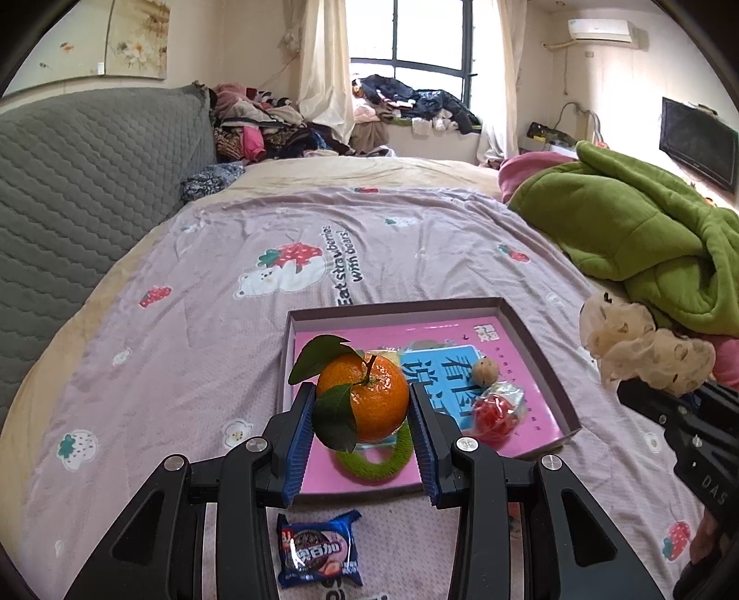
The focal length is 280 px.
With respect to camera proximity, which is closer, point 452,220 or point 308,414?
point 308,414

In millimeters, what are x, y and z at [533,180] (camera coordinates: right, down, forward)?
(461, -373, 618)

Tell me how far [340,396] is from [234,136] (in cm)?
176.5

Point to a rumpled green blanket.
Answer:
(636, 231)

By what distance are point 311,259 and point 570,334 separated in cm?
44.9

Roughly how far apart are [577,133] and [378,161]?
2892 millimetres

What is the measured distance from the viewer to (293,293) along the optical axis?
0.42m

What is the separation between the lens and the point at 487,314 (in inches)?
15.14

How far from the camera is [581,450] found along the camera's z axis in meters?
0.22

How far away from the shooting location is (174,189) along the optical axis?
861mm

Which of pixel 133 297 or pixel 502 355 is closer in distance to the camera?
pixel 502 355

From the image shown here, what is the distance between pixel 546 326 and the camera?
0.38 m

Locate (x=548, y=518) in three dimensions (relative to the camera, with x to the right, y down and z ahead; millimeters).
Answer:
(44, 49, 45)

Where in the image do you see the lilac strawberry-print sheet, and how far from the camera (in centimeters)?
[221,323], 36.5 centimeters

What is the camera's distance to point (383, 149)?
6.678 ft

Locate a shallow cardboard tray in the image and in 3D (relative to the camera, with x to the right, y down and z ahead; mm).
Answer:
(531, 385), at (200, 82, 295)

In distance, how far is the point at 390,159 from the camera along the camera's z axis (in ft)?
4.36

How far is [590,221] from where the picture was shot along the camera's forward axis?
0.50 meters

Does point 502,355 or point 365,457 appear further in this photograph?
point 502,355

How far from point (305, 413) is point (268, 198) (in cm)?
76.0
